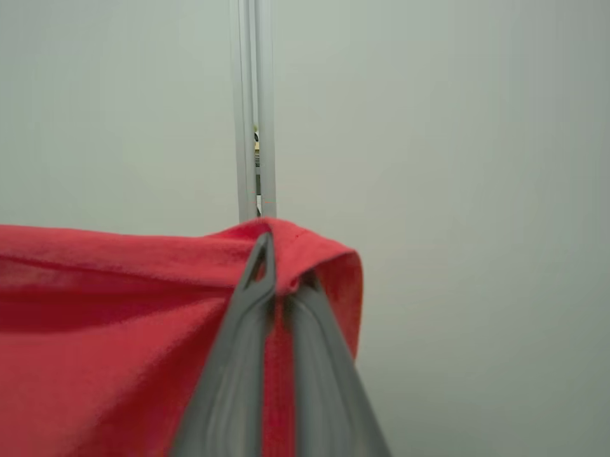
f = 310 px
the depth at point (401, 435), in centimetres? The camera is 68.8 centimetres from point (401, 435).
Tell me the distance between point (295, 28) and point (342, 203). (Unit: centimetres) Looks like 33.1 centimetres.
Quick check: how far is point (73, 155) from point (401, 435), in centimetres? Around 94.4 centimetres.
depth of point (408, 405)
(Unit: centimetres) It's 68.2 centimetres away.
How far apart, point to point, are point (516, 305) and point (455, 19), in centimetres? They're about 53.1 centimetres apart.
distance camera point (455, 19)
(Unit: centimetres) The depth is 51.7 centimetres.
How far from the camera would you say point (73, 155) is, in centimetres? The camera is 63.7 centimetres from point (73, 155).
